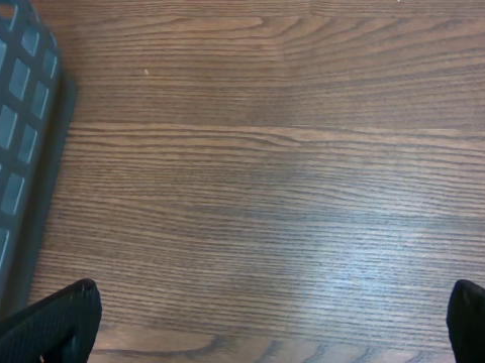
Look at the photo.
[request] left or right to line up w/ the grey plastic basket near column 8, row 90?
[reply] left
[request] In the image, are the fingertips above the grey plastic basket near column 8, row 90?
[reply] no
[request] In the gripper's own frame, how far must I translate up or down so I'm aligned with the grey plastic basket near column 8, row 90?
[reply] up: 3.5 cm
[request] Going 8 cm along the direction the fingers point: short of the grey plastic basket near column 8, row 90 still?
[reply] yes
